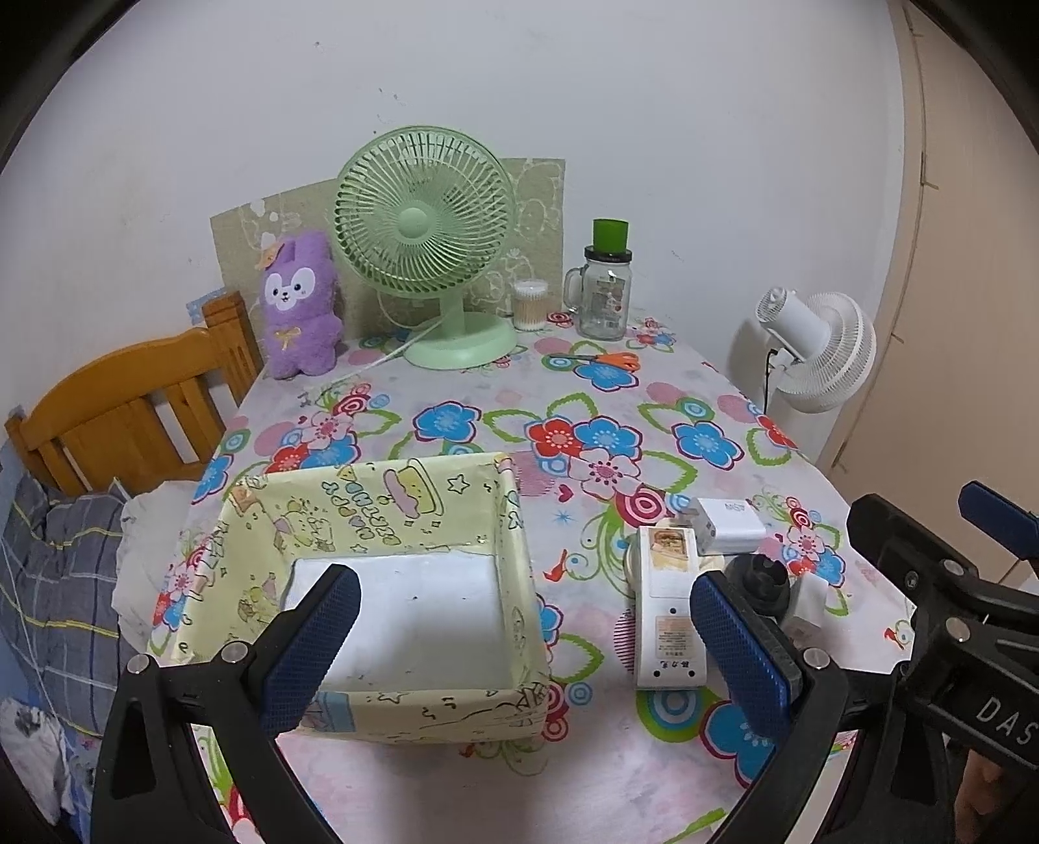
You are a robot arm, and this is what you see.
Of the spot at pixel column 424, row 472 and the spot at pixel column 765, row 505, the spot at pixel column 424, row 472 is higher.
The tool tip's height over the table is 14.7cm.
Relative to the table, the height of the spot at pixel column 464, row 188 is 24.2cm.
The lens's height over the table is 25.9cm.
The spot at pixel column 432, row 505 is 6.2cm above the table.
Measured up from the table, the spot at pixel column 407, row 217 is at 21.7cm.
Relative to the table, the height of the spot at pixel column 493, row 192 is 23.4cm.
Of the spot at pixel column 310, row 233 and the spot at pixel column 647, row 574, the spot at pixel column 310, row 233 is higher.
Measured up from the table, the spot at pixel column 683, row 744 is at 0.0cm.
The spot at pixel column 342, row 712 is 9.5cm above the table.
